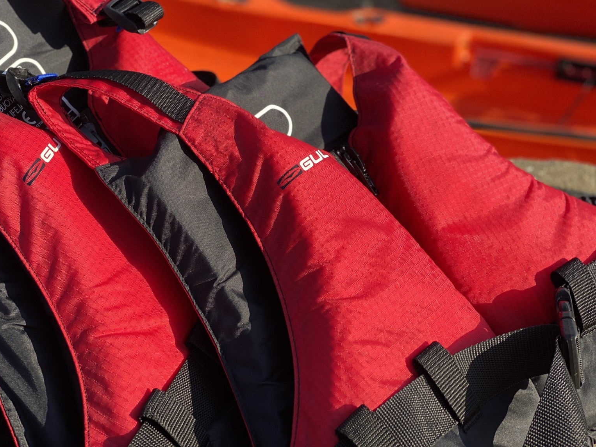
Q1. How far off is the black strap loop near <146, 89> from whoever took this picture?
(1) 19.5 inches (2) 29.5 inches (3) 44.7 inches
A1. 2

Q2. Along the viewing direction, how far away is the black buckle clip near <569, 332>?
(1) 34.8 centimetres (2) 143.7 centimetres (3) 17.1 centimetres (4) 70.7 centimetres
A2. 4

